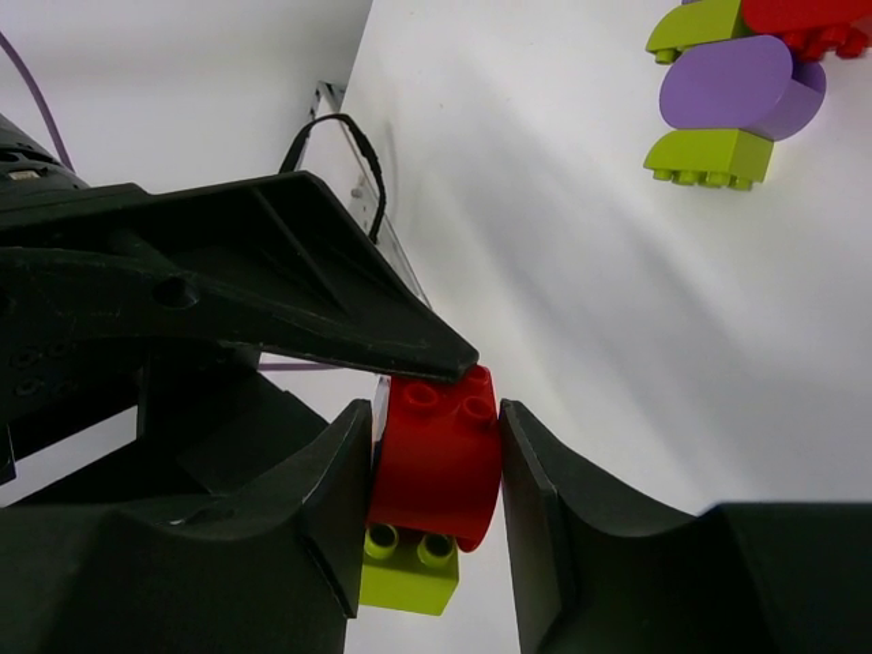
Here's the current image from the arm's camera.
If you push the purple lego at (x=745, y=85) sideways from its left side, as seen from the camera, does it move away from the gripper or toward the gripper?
away from the gripper
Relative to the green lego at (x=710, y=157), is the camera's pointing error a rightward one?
no
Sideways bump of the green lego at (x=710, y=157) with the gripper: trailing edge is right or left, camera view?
left
